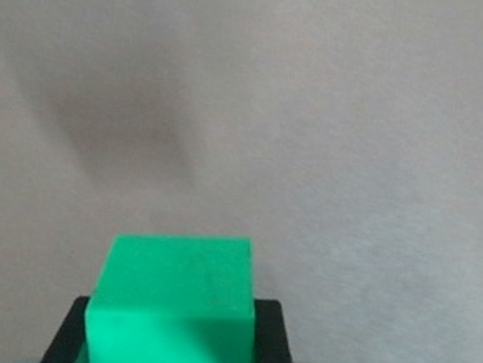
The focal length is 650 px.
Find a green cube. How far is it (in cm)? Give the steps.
Pixel: (172, 343)
Endpoints: (87, 343), (253, 343)
Span in pixels = 253 - 87 = 166 px
Actual span: about 3.3 cm
Distance = focal length * actual span / span in pixels = 650 * 3.3 / 166 = 12.9 cm
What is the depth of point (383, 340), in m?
0.23
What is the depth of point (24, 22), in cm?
21.0
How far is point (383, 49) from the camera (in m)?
0.21
